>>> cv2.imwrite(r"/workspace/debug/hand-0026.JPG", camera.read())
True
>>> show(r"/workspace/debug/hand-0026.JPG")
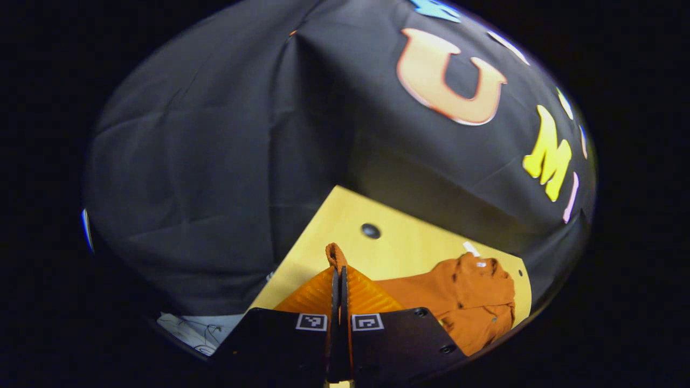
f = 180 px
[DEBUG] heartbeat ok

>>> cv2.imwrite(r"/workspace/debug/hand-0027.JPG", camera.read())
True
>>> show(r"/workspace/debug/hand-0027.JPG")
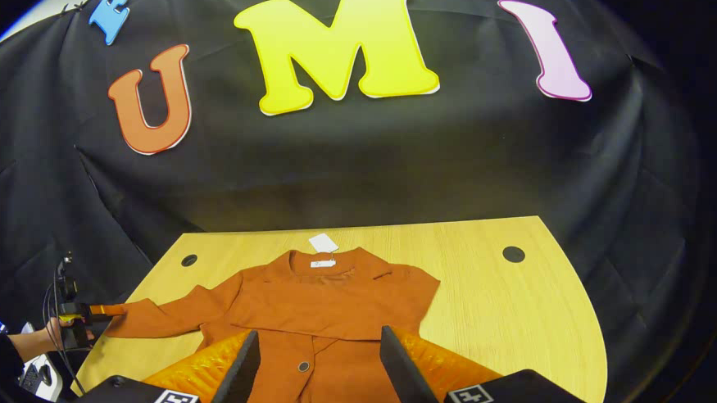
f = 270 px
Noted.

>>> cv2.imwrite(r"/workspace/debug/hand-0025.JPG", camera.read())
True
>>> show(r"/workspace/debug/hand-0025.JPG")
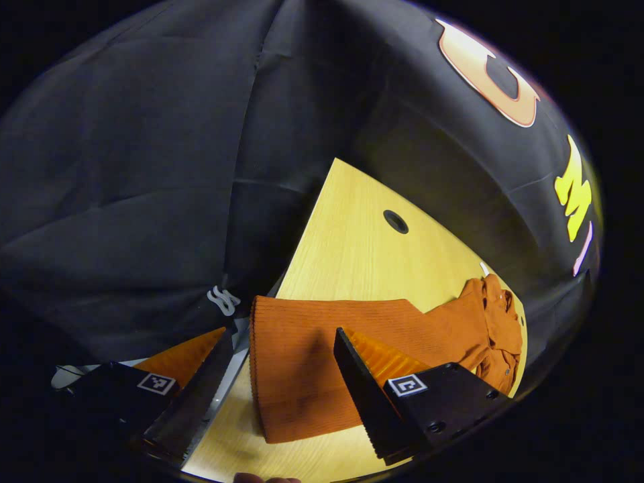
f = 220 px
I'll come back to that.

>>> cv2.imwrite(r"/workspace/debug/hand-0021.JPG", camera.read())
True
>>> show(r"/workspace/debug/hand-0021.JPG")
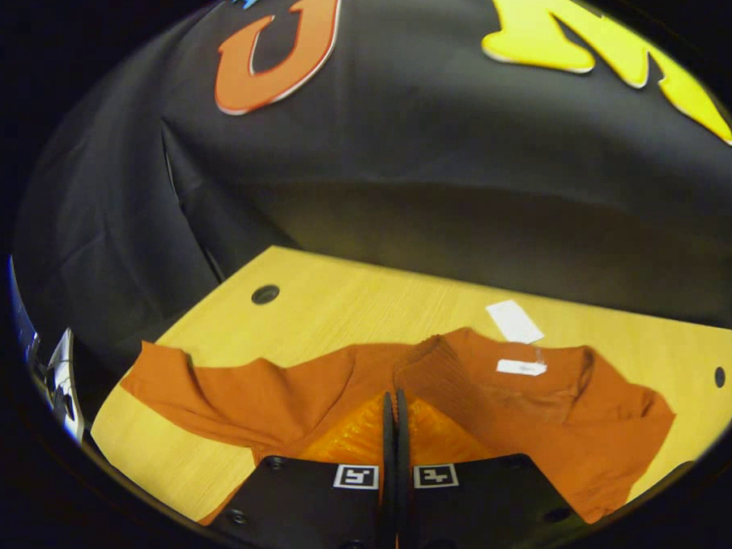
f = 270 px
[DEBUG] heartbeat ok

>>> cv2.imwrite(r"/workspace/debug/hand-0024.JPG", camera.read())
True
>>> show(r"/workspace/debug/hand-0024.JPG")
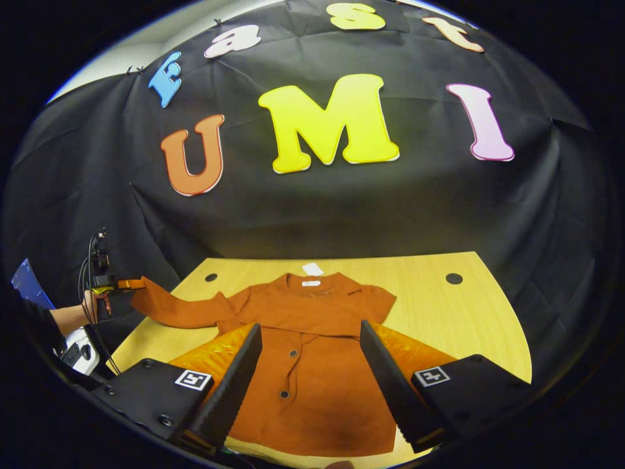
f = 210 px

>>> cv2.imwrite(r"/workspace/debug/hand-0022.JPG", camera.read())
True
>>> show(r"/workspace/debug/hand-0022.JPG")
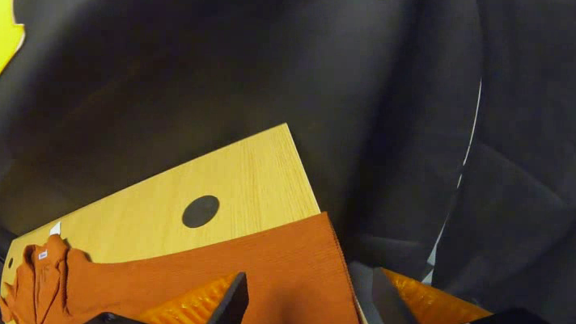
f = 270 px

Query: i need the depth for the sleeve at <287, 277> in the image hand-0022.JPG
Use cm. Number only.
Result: 18.9
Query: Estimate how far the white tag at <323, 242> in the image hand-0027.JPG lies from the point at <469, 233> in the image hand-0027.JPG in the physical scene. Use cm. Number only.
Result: 37.1
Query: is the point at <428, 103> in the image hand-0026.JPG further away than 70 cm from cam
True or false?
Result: false
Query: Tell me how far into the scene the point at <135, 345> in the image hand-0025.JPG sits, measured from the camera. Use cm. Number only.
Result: 37.0
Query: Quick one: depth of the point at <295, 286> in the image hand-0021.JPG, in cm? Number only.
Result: 43.6
